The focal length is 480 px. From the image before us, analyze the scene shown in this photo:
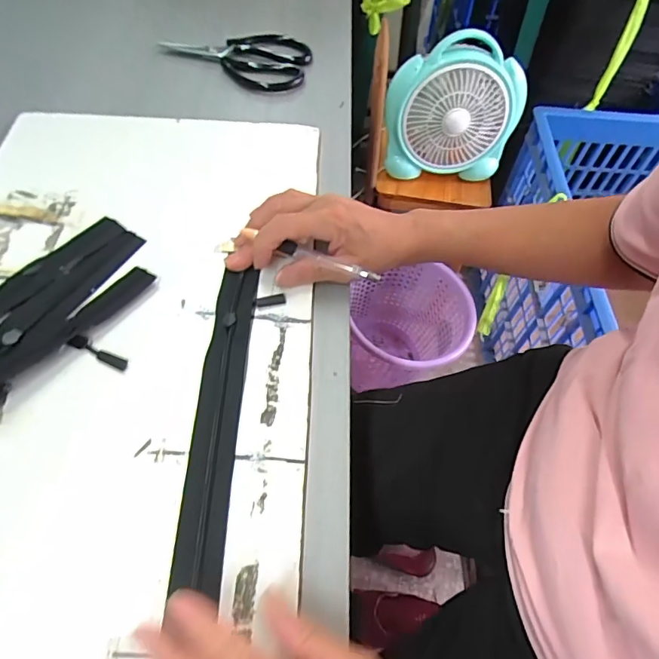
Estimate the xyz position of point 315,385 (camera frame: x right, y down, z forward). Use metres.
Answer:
(-0.011, 0.043, 0.366)

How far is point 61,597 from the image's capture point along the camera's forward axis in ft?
0.914

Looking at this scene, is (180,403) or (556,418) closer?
(180,403)

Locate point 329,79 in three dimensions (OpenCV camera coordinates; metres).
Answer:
(0.000, -0.301, 0.572)

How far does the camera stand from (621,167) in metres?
1.063

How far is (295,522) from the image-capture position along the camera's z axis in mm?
304

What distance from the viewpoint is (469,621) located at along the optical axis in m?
0.449

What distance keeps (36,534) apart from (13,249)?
241 mm

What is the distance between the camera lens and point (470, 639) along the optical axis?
442mm

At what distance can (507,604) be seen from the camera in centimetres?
44.8

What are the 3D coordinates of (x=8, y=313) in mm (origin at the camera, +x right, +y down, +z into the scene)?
(-248, -13, 368)

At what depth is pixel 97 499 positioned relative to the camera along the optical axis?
0.308m

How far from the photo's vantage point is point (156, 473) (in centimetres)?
31.7

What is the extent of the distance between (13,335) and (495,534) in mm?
461

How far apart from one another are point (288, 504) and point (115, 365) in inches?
6.45

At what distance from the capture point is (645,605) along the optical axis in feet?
0.809

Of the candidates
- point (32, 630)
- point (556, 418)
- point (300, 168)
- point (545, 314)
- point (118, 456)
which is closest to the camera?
point (32, 630)

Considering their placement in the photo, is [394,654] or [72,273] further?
[394,654]

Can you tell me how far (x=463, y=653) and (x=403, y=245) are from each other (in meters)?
0.375

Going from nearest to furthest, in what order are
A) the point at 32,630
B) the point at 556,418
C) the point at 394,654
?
the point at 32,630
the point at 556,418
the point at 394,654

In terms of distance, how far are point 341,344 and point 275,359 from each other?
5.6 cm

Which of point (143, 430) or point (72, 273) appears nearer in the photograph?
point (143, 430)

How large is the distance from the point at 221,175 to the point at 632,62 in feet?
3.184
